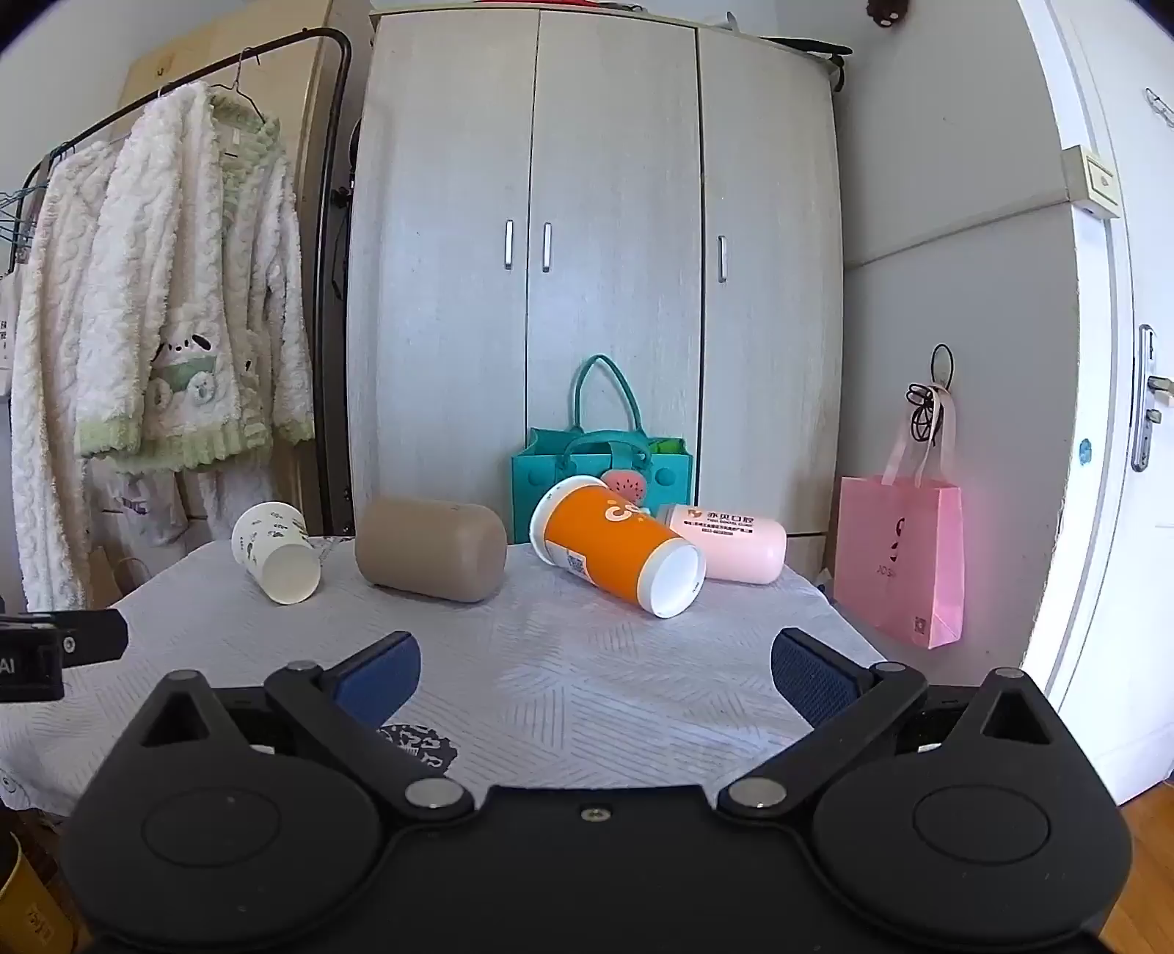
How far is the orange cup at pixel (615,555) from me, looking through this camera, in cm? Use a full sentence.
From the look of it, the orange cup at pixel (615,555) is 40.2 cm from the camera.
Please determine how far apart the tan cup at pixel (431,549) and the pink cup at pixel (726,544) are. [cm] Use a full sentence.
The real-world distance between the tan cup at pixel (431,549) and the pink cup at pixel (726,544) is approximately 23.7 cm.
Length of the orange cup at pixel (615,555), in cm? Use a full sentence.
End to end, the orange cup at pixel (615,555) spans about 15.3 cm.
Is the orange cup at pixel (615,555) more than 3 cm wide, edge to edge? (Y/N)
Y
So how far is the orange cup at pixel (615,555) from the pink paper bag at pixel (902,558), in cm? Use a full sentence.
The distance of the orange cup at pixel (615,555) from the pink paper bag is about 66.6 cm.
